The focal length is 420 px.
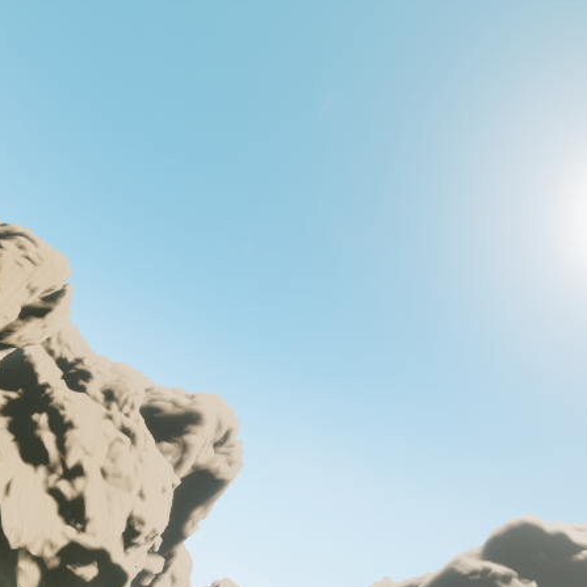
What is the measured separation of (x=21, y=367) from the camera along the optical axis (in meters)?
58.7

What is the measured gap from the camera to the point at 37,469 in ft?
157

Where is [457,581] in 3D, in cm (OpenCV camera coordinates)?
(2543, 4386, 7121)

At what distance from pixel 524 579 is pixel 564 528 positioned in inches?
654

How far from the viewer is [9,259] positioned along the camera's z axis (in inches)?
1561

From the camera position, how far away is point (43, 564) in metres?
41.3

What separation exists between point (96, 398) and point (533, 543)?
254 ft

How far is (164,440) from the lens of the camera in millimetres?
76854

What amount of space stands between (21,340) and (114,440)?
64.8 ft

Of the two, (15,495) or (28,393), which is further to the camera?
(28,393)

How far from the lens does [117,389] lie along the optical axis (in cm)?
6659

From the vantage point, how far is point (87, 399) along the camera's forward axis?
2424 inches

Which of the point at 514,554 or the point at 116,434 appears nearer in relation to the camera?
the point at 116,434

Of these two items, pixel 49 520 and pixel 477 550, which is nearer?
pixel 49 520

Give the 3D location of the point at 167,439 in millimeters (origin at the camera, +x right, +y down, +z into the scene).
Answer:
(-22247, 24882, 77158)

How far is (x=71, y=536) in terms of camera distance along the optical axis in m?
43.9

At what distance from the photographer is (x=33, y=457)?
48710 mm

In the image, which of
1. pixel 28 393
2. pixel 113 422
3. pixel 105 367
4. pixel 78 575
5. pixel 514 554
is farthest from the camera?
pixel 514 554

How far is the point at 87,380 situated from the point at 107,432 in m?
11.2

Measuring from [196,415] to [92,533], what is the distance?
37.1 metres

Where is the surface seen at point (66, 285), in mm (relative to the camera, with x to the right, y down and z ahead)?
(-27603, -1332, 50928)

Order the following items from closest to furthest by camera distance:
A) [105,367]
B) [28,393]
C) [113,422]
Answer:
[28,393] → [113,422] → [105,367]

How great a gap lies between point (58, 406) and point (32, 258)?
72.8 feet
